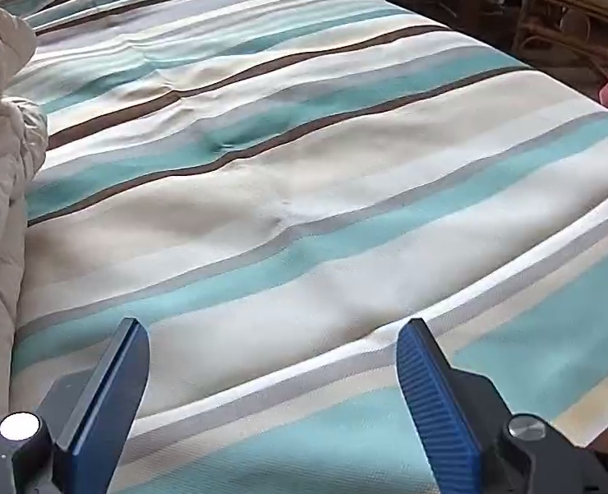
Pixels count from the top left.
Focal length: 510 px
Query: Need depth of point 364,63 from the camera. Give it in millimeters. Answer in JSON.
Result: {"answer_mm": 361}
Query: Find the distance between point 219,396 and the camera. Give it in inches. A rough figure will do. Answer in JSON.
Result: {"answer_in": 7}
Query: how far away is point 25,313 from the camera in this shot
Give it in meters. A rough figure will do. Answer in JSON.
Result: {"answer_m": 0.21}
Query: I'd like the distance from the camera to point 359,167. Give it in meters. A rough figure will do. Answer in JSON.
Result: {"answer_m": 0.27}
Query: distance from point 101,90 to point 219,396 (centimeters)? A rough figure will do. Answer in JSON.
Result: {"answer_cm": 28}
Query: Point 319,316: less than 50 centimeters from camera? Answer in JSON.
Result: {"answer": true}
